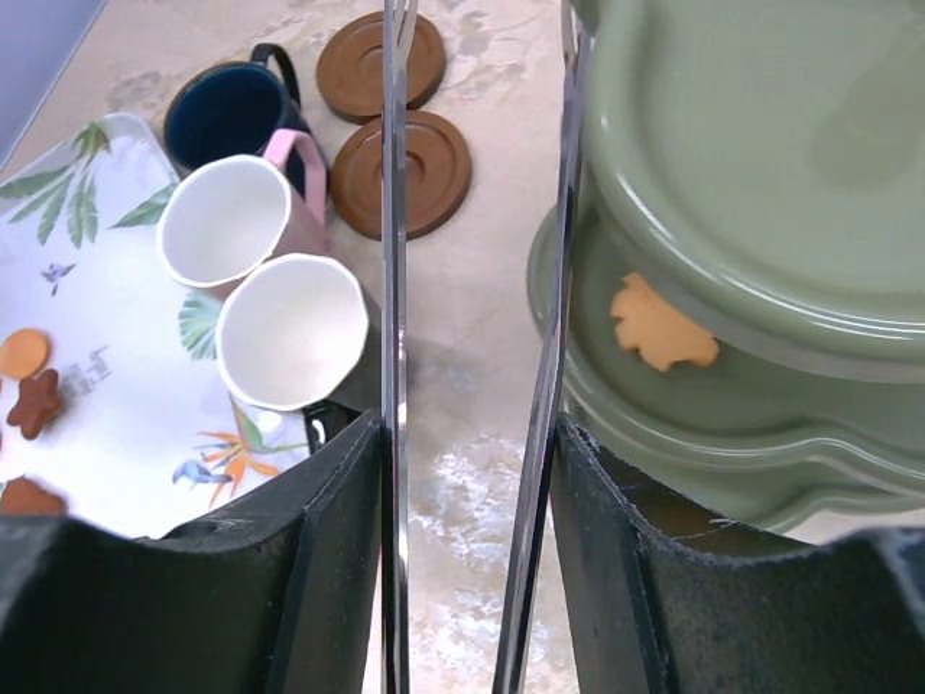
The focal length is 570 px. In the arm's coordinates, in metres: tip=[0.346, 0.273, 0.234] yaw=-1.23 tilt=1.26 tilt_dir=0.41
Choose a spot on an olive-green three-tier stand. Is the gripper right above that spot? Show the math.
Olive-green three-tier stand: at (752, 159)
Going straight down, the gripper lands at: (543, 512)
Gap right in the picture ~ 0.068 m
Gap up in the picture ~ 0.042 m
Picture right, in the arm's axes = (cos(yaw), sin(yaw)) = (cos(-1.23), sin(-1.23)) = (0.334, -0.942)
Picture up, in the arm's axes = (-sin(yaw), cos(yaw)) = (0.942, 0.334)
Move = gap right * picture right + gap up * picture up = 0.068 * (0.334, -0.942) + 0.042 * (0.942, 0.334) = (0.062, -0.050) m
New position = tip + move = (0.346, 0.273) + (0.062, -0.050) = (0.408, 0.223) m
Distance to move = sqrt(0.062**2 + (-0.050)**2) = 0.080 m
Lined up (within 0.02 m)? 0.080 >= 0.02, so no
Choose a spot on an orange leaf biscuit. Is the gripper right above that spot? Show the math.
Orange leaf biscuit: at (661, 326)
Going straight down, the gripper lands at: (543, 512)
Gap right in the picture ~ 0.060 m
Gap up in the picture ~ 0.052 m
Picture right, in the arm's axes = (cos(yaw), sin(yaw)) = (cos(-1.23), sin(-1.23)) = (0.334, -0.942)
Picture up, in the arm's axes = (-sin(yaw), cos(yaw)) = (0.942, 0.334)
Move = gap right * picture right + gap up * picture up = 0.060 * (0.334, -0.942) + 0.052 * (0.942, 0.334) = (0.069, -0.039) m
New position = tip + move = (0.346, 0.273) + (0.069, -0.039) = (0.415, 0.234) m
Distance to move = sqrt(0.069**2 + (-0.039)**2) = 0.079 m
Lined up (within 0.02 m)? 0.079 >= 0.02, so no
